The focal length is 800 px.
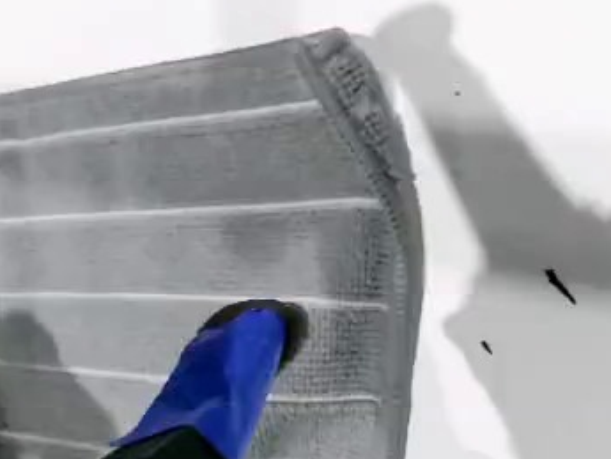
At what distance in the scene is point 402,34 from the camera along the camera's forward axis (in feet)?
0.58

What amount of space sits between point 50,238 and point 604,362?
166mm

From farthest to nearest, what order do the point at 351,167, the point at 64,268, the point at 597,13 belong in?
1. the point at 64,268
2. the point at 351,167
3. the point at 597,13

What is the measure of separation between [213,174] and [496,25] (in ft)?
0.27

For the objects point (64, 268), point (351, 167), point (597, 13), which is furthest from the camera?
point (64, 268)

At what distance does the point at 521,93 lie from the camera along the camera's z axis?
162 mm

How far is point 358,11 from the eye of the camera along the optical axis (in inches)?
7.14

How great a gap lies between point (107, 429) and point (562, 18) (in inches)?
6.70

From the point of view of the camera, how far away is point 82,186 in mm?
238

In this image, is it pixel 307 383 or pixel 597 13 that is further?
pixel 307 383

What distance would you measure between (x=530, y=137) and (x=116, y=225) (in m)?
0.12

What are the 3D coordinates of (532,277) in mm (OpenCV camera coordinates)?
(48, 10, 168)

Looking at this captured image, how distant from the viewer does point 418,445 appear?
0.19 m

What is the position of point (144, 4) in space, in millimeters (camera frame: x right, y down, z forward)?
(-43, -61, 220)

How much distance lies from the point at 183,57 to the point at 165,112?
15 mm

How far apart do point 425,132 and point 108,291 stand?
0.11m

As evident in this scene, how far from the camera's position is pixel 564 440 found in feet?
0.55

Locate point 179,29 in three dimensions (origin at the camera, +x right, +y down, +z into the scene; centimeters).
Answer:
(-3.3, -5.3, 21.3)

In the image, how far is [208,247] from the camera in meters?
0.21

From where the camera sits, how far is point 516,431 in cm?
17.5

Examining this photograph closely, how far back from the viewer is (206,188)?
0.689 feet

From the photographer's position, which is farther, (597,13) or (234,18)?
(234,18)

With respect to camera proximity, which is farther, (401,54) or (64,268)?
(64,268)
